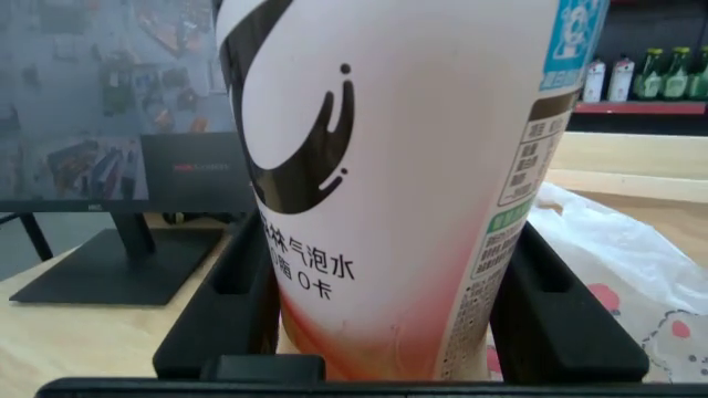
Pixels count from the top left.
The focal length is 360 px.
What's nearer the camera in this picture, the bottle at pixel (409, 166) or the spot at pixel (188, 66)? Return JSON. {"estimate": "bottle at pixel (409, 166)"}
How far into the scene is the spot at pixel (175, 90), counting from the camera? Measure in cm. Return JSON. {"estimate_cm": 45.0}
Need depth of the spot at pixel (95, 186) from the camera. Measure in cm. Return JSON. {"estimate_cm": 48.6}
How much larger is the depth of the spot at pixel (642, 80) than that of the spot at pixel (551, 222)? Measure in cm. Return JSON. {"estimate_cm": 121.3}
